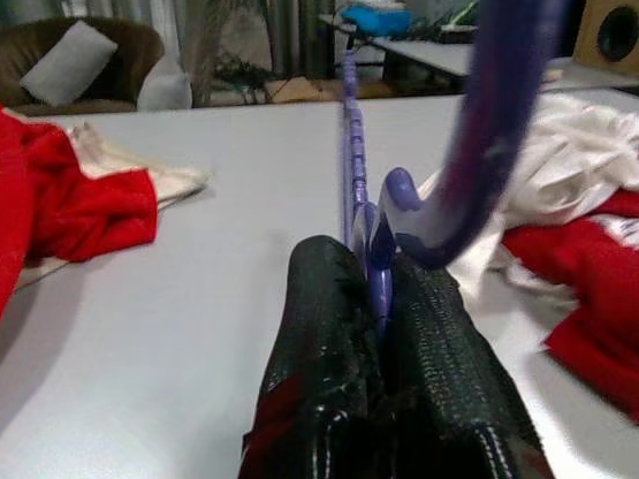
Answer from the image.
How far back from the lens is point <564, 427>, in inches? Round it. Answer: 9 inches
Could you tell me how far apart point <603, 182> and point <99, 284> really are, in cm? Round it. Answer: 39 centimeters
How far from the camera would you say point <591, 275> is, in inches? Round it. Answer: 10 inches
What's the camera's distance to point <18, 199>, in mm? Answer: 318 millimeters
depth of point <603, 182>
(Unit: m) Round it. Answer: 0.36 meters
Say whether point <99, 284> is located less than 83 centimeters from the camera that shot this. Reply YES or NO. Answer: YES
